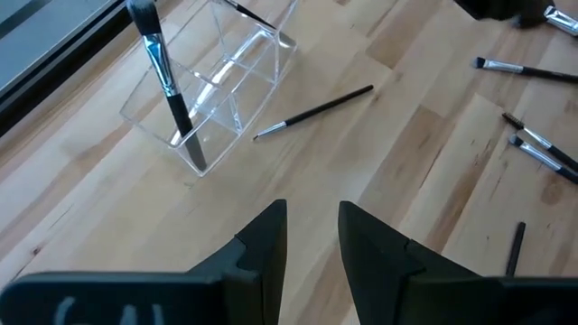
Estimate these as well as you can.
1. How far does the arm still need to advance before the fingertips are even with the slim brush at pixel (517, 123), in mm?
Looking down the gripper's axis, the fingertips are behind the slim brush at pixel (517, 123) by 205 millimeters.
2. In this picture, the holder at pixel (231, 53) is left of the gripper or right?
With the gripper as reference, the holder at pixel (231, 53) sits to the left.
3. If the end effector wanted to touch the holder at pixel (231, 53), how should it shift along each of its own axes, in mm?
In gripper coordinates, the offset from the fingertips to the holder at pixel (231, 53) is 77 millimeters left, 62 millimeters up and 249 millimeters forward.
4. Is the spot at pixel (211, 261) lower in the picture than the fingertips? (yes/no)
Yes.
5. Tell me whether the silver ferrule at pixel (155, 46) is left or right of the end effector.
To center on the silver ferrule at pixel (155, 46), the arm must translate left.
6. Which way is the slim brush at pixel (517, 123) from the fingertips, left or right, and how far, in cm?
The side offset from the fingertips to the slim brush at pixel (517, 123) works out to 23 centimeters right.
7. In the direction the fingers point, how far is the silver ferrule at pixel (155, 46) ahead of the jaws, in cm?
Counting only the direction the gripper points, the silver ferrule at pixel (155, 46) is ahead of the jaw tips by 13 centimeters.
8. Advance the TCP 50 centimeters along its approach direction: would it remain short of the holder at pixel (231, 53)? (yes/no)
no
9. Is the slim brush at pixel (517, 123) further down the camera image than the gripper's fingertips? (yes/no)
No.
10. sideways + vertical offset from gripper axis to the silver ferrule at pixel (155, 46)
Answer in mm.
In the gripper's own frame, pointing the fingers straight at the silver ferrule at pixel (155, 46) calls for a shift of 109 millimeters left and 65 millimeters up.
